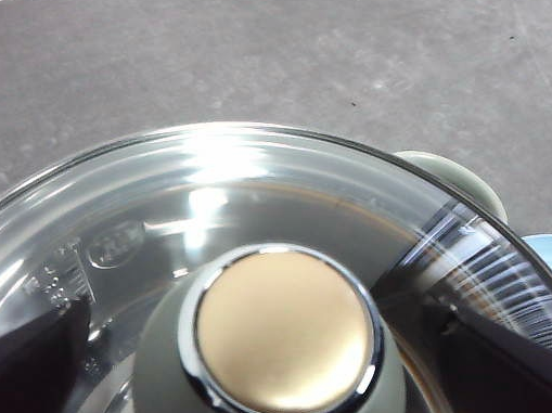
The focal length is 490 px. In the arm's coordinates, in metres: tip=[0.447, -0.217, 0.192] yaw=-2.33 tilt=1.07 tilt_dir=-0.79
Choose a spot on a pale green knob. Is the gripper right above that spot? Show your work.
Pale green knob: pixel (277, 366)
Where the gripper would land: (257, 309)
Gap right in the picture ≈ 0.003 m
Gap up in the picture ≈ -0.023 m
Picture right, in the arm's axes = (cos(yaw), sin(yaw)) = (cos(-2.33), sin(-2.33)) = (-0.688, -0.725)
Picture up, in the arm's axes = (-sin(yaw), cos(yaw)) = (0.725, -0.688)
Move = gap right × picture right + gap up × picture up = 0.003 × (-0.688, -0.725) + (-0.023) × (0.725, -0.688) = (-0.019, 0.014) m
New position = tip + move = (0.447, -0.217) + (-0.019, 0.014) = (0.428, -0.203) m
Distance to move = √((-0.019)² + 0.014²) = 0.024 m
Lined up (within 0.02 m)? 0.024 ≥ 0.02, so no
